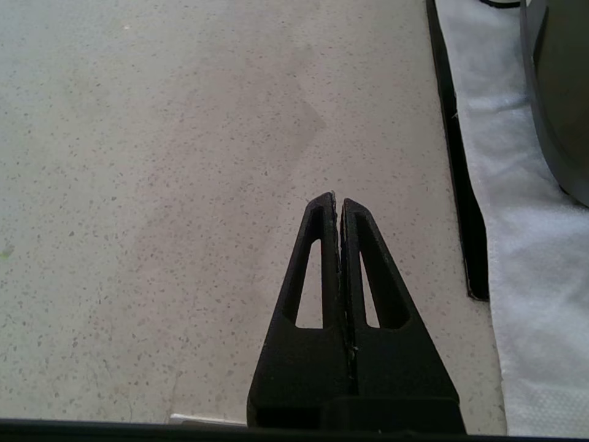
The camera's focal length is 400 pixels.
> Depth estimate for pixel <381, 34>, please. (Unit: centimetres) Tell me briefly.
50.8 cm from the camera.
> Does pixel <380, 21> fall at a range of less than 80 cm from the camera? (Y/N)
Y.
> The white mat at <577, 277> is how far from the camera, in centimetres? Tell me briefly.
Its depth is about 31.6 cm.
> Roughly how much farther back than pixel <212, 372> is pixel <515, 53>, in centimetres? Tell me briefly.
14.7 cm, approximately.
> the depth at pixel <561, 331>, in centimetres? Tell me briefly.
I'd say 29.8 cm.
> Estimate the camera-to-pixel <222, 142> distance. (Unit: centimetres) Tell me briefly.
Around 40.0 cm.
